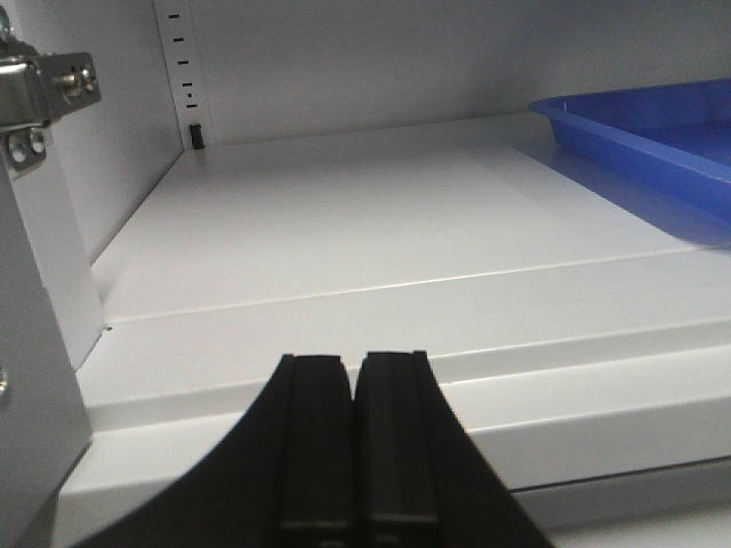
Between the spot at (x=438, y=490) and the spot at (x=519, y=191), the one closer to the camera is the spot at (x=438, y=490).
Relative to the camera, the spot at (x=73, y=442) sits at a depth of 16.9 centimeters.
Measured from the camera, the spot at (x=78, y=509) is 16.3 centimeters away.
